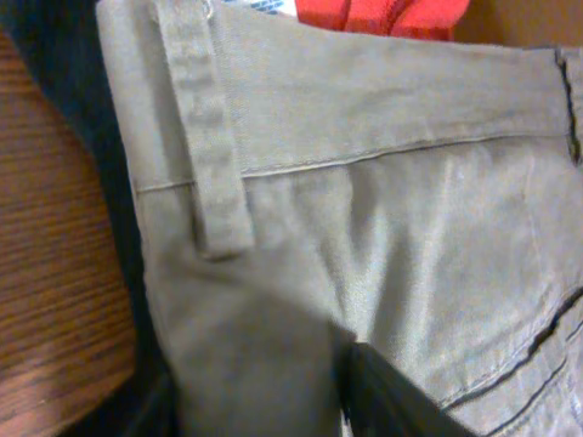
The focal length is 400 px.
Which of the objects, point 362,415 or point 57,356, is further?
point 57,356

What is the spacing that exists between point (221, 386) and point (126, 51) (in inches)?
2.65

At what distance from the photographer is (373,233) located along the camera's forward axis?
10.6 cm

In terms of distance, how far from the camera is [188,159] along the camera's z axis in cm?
7.9

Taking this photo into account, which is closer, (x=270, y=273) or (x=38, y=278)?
(x=270, y=273)

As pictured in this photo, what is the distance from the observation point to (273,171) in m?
0.092

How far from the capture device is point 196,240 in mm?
79

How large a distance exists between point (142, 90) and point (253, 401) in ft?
0.214

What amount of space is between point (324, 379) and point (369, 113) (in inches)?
2.85

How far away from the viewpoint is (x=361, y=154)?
0.110m

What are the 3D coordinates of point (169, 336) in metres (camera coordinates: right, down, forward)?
(-0.024, 0.023, 0.075)

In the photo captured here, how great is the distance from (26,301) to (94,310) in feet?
0.059

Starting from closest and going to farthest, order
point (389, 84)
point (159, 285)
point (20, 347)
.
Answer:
1. point (159, 285)
2. point (20, 347)
3. point (389, 84)

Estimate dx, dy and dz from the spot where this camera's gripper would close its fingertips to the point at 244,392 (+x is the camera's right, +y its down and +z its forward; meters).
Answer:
(-0.003, 0.000, -0.016)

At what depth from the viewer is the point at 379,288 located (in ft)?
0.347

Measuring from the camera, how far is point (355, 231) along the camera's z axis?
0.103 m

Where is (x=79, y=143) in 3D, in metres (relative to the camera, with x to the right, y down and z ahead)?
(-0.065, -0.023, 0.117)

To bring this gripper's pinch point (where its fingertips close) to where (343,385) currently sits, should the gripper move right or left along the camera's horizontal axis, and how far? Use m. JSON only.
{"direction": "right", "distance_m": 0.018}

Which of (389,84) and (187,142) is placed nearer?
(187,142)

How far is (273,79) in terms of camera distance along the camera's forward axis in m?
0.094

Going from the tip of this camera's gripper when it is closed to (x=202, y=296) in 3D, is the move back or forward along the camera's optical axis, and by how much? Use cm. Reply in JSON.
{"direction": "back", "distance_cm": 1.7}

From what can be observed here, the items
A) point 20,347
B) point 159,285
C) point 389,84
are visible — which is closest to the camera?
point 159,285

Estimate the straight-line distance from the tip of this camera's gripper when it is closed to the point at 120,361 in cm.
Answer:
5.1

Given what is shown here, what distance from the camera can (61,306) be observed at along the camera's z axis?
0.108m

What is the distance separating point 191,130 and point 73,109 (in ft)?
0.169

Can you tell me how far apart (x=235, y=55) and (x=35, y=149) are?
0.069 m

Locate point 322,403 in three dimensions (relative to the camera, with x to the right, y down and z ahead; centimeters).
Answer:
(0.7, 4.0, 8.7)
